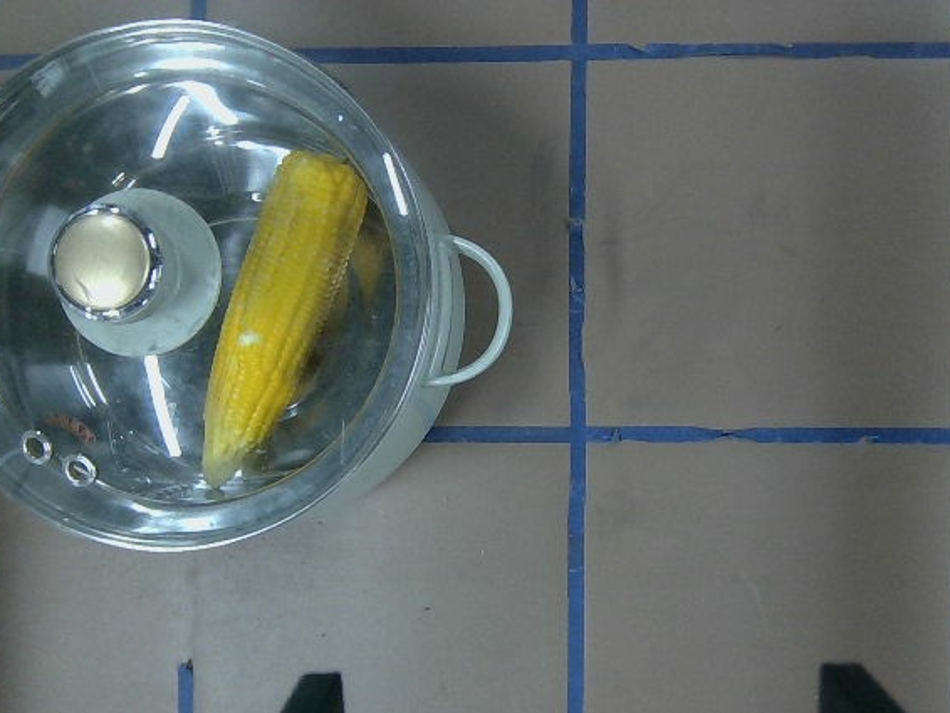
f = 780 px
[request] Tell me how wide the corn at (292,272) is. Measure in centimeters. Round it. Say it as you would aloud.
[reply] Five centimetres
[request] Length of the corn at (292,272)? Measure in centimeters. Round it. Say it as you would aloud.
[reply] Eighteen centimetres
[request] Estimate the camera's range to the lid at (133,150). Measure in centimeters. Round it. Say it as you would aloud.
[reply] Forty-one centimetres
